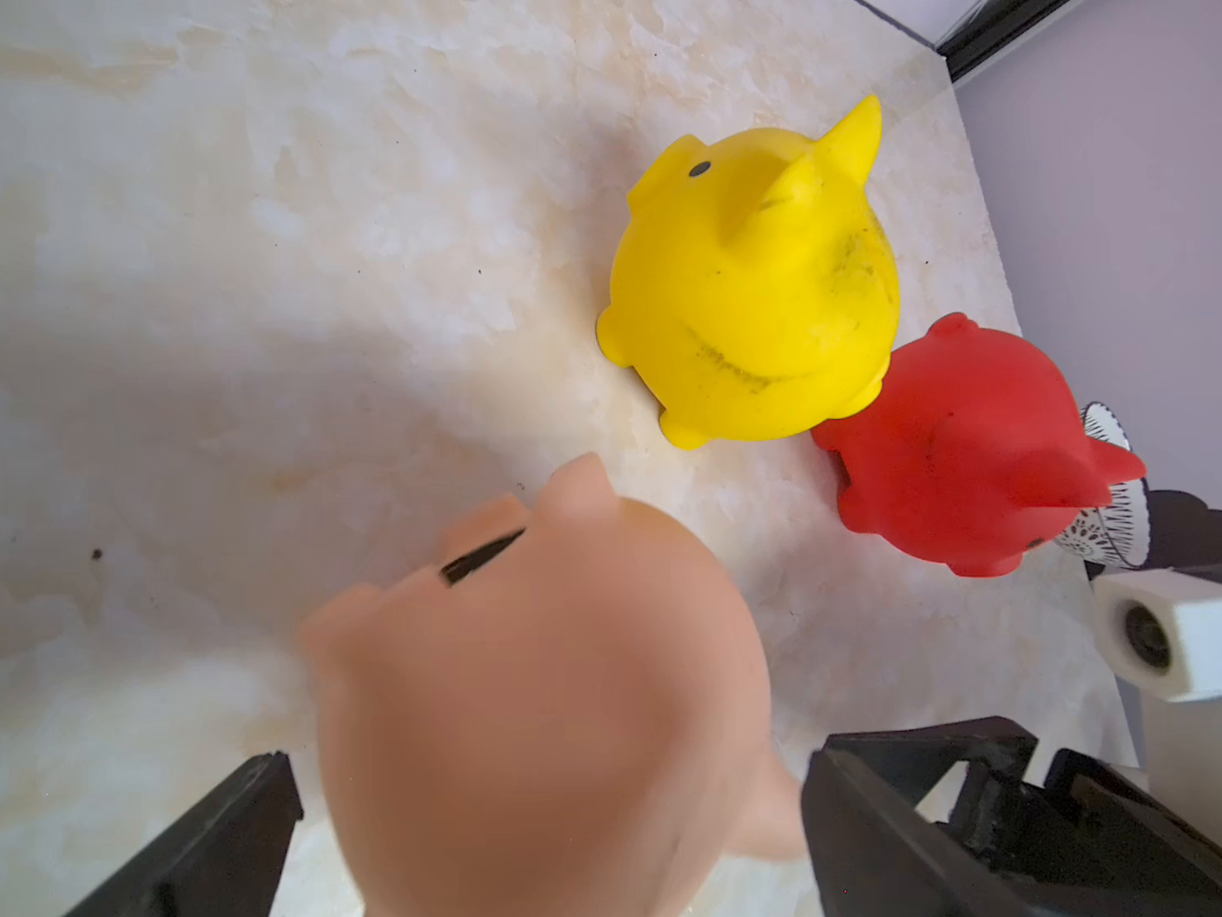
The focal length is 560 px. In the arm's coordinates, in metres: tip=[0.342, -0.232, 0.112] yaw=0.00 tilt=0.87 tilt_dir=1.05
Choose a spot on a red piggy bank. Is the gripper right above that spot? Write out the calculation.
Red piggy bank: at (971, 463)
Going straight down, the gripper lands at: (386, 717)
Gap right in the picture: about 0.239 m
Gap up in the picture: about 0.093 m
Picture right, in the arm's axes = (cos(yaw), sin(yaw)) = (cos(0.00), sin(0.00)) = (1.000, 0.000)
Picture up, in the arm's axes = (-sin(yaw), cos(yaw)) = (0.000, 1.000)
Move = gap right * picture right + gap up * picture up = 0.239 * (1.000, 0.000) + 0.093 * (0.000, 1.000) = (0.239, 0.093) m
Target = tip + move = (0.342, -0.232) + (0.239, 0.093) = (0.581, -0.139) m
Distance to move = sqrt(0.239^2 + 0.093^2) = 0.256 m
Lined up (within 0.02 m)? 0.256 >= 0.02, so no
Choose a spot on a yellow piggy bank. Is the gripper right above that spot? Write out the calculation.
Yellow piggy bank: at (756, 301)
Going straight down, the gripper lands at: (386, 717)
Gap right in the picture: about 0.092 m
Gap up in the picture: about 0.124 m
Picture right, in the arm's axes = (cos(yaw), sin(yaw)) = (cos(0.00), sin(0.00)) = (1.000, 0.000)
Picture up, in the arm's axes = (-sin(yaw), cos(yaw)) = (0.000, 1.000)
Move = gap right * picture right + gap up * picture up = 0.092 * (1.000, 0.000) + 0.124 * (0.000, 1.000) = (0.092, 0.124) m
Target = tip + move = (0.342, -0.232) + (0.092, 0.124) = (0.434, -0.108) m
Distance to move = sqrt(0.092^2 + 0.124^2) = 0.154 m
Lined up (within 0.02 m)? 0.154 >= 0.02, so no
